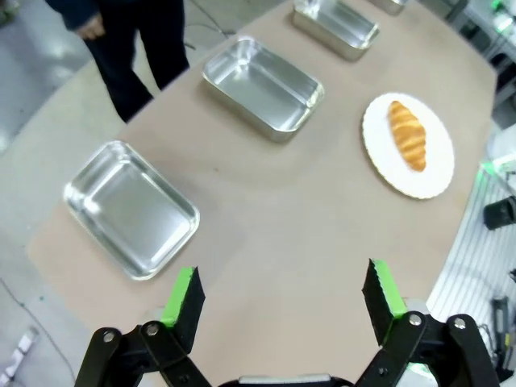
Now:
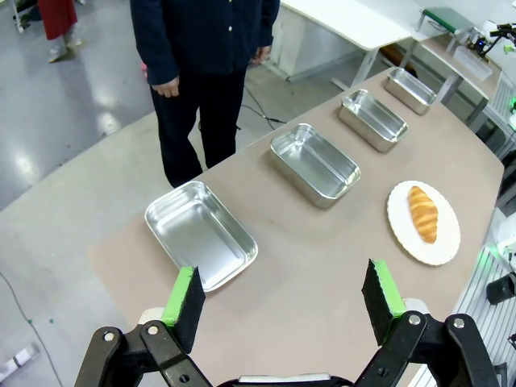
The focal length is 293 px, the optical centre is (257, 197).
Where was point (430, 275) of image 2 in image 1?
[420, 210]
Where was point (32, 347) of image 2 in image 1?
[31, 330]
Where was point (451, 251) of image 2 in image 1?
[445, 179]
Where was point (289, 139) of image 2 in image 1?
[231, 59]
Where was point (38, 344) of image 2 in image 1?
[35, 326]
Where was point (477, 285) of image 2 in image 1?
[473, 209]
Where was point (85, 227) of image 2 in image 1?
[52, 191]
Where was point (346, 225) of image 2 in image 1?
[312, 159]
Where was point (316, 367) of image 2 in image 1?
[292, 338]
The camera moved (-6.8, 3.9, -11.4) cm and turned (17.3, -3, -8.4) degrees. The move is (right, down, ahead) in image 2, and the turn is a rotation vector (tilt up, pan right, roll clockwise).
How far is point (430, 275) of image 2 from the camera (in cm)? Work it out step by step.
In image 1: (420, 210)
Lens distortion: too large to triangulate
Estimated depth ≈ 55.3 cm
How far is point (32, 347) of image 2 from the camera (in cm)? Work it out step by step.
In image 1: (31, 330)
Lens distortion: too large to triangulate
Estimated depth ≈ 97.3 cm
